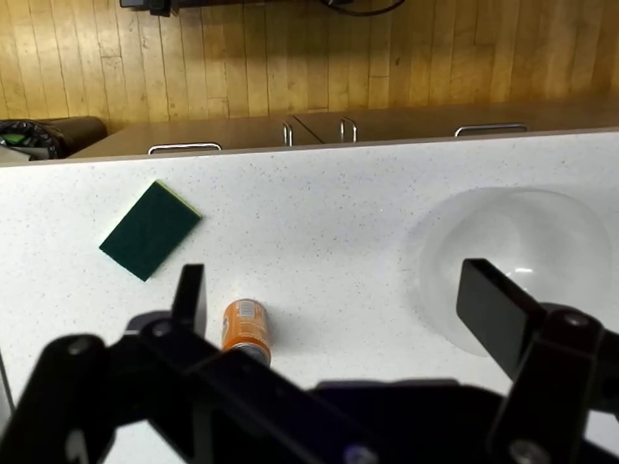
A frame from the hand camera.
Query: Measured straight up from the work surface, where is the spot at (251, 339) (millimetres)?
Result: Its height is 97 mm.
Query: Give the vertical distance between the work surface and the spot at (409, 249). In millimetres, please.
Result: It's 0 mm up.
